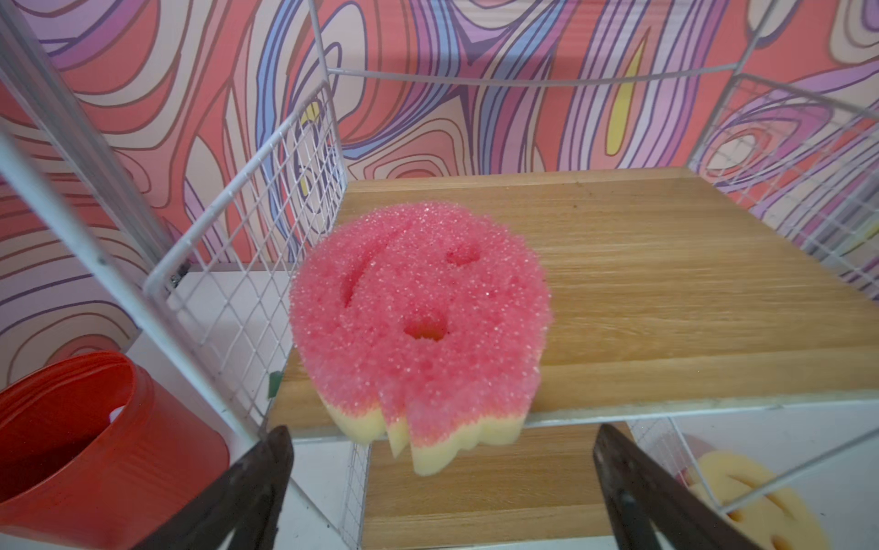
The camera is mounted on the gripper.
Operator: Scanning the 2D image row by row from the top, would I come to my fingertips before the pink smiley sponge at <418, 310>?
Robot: no
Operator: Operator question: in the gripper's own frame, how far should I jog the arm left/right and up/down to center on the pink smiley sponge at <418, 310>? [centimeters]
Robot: 0.7 to the left, 2.8 up
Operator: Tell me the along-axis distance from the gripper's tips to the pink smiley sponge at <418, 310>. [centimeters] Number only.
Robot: 3.0
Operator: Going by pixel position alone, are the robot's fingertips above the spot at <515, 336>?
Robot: no
